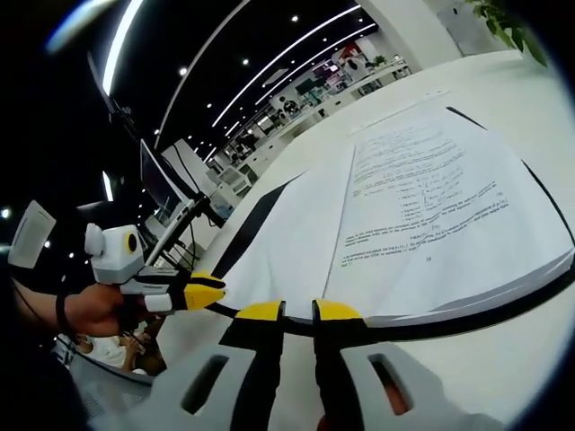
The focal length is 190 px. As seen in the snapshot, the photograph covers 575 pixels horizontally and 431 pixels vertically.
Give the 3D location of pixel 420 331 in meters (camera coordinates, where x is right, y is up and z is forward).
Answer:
(0.069, -0.061, 0.074)

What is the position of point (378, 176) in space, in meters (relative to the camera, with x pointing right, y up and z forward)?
(0.093, 0.048, 0.192)

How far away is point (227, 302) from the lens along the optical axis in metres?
0.216

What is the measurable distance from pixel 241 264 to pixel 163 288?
126 millimetres

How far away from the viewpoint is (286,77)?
473.5cm

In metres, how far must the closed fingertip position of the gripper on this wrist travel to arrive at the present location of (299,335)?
0.027

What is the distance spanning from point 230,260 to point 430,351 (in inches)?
12.91

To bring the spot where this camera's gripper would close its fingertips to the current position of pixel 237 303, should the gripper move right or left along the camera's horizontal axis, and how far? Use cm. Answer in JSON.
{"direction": "left", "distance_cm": 7.0}

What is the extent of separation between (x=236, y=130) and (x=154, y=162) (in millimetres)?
5474

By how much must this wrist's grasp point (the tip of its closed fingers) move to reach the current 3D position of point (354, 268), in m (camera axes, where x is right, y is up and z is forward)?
(0.039, 0.027, 0.004)

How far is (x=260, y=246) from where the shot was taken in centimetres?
27.8

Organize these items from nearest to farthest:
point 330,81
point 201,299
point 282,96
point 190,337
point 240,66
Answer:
point 201,299 < point 190,337 < point 240,66 < point 330,81 < point 282,96

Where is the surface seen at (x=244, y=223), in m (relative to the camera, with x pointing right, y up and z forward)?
(-0.117, -0.007, 0.436)

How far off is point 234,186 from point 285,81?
4.130 meters

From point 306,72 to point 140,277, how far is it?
21.280ft

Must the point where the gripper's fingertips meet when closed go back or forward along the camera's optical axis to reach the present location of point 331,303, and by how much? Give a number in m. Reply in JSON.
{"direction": "back", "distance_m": 0.024}

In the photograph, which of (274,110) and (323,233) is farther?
(274,110)

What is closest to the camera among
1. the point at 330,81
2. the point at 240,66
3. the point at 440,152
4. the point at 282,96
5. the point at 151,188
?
the point at 440,152

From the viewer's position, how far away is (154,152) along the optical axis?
0.411 m

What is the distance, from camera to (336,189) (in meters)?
0.241

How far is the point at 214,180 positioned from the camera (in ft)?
11.608

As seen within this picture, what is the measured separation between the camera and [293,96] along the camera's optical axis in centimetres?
493.1

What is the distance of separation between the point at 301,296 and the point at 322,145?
463 millimetres

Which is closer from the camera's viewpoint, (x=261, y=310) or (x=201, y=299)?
(x=261, y=310)

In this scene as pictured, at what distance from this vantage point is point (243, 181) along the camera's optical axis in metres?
3.172

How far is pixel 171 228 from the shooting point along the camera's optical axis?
42.3cm

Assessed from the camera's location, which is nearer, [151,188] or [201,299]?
[201,299]
